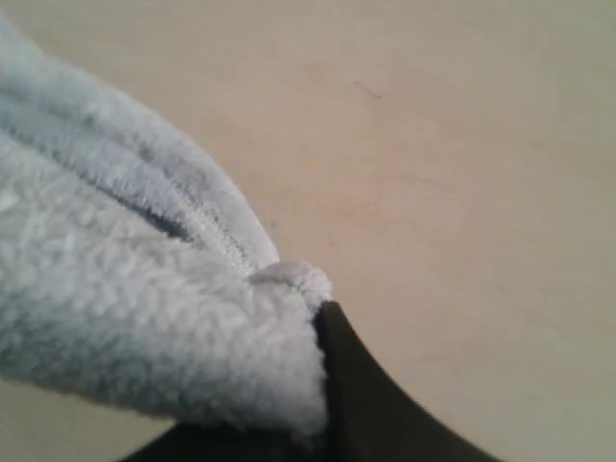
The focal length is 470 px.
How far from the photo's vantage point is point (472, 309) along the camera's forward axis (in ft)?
0.92

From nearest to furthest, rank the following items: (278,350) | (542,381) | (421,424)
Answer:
1. (421,424)
2. (278,350)
3. (542,381)

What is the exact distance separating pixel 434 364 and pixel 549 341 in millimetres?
67

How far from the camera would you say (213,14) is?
0.36m

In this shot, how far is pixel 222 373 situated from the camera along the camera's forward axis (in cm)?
8.3

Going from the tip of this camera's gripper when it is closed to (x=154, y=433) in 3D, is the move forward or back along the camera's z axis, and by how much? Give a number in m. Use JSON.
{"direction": "forward", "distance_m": 0.139}

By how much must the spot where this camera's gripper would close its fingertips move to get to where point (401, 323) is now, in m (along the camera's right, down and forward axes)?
(0.056, 0.034, 0.157)

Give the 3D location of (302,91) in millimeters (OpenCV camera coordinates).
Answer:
(-3, -84, 336)

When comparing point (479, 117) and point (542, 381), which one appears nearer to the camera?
point (542, 381)

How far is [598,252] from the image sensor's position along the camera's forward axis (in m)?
0.29

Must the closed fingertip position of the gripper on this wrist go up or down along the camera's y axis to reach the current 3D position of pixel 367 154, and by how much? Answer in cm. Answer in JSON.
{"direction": "up", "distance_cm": 7.0}

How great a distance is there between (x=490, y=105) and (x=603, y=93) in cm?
7.9

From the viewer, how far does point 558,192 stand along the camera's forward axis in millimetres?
305

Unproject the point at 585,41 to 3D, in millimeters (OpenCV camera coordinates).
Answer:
(201, -123, 347)

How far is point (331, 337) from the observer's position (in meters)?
0.10

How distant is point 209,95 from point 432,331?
0.709 feet

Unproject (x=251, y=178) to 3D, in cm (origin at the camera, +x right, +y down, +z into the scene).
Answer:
(-3.7, -2.1, 31.2)

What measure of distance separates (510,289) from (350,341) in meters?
0.22

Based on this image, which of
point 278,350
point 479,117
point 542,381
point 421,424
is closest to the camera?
point 421,424

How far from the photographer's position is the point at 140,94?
33.7cm

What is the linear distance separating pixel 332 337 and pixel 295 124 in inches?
9.66

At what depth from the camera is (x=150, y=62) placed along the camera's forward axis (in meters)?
0.35

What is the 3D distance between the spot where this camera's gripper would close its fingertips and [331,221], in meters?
0.18

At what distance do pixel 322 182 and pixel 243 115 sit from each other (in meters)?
0.08

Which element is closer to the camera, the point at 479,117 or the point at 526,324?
the point at 526,324

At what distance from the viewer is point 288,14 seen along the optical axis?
0.36 m

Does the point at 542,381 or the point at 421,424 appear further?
the point at 542,381
